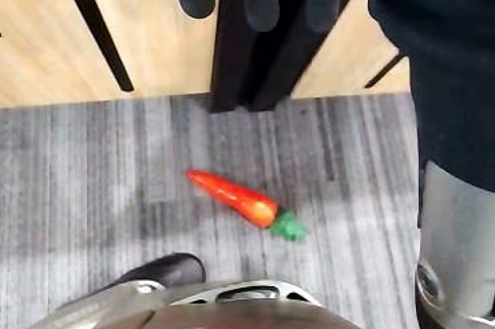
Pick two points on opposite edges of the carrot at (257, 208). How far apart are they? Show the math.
Actual size ≈ 21.0 cm
Endpoints: (188, 174), (305, 232)
Size in the image = √((305 - 188)² + (232 - 174)²) = 131 px
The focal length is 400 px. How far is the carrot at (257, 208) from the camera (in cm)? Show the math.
Depth = focal length × actual size / size in the image = 400 × 21.0 / 131 = 64.1 cm
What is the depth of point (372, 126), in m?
0.737
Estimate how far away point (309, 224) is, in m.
0.660
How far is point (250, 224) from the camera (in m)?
0.639
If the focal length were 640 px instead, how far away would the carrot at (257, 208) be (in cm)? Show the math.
Depth = focal length × actual size / size in the image = 640 × 21.0 / 131 = 102.6 cm
